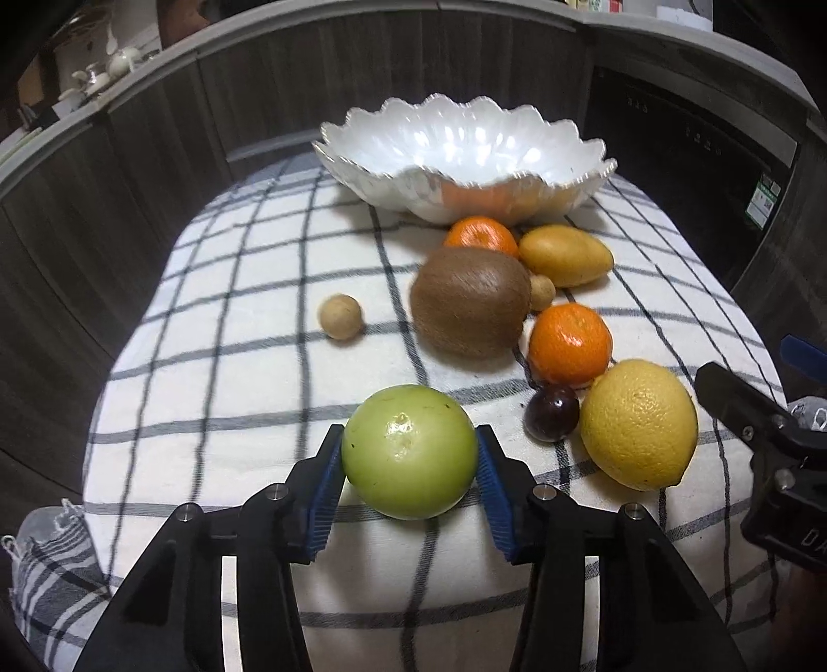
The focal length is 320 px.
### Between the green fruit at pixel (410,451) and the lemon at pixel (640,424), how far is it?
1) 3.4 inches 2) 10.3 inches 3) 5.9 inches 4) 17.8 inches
1

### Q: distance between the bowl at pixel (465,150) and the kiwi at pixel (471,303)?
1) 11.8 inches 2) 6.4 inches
1

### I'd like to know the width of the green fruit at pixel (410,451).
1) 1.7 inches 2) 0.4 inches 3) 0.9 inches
1

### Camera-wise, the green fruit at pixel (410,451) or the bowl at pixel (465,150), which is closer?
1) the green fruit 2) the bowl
1

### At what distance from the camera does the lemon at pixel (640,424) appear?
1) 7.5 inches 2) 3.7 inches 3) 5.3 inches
2

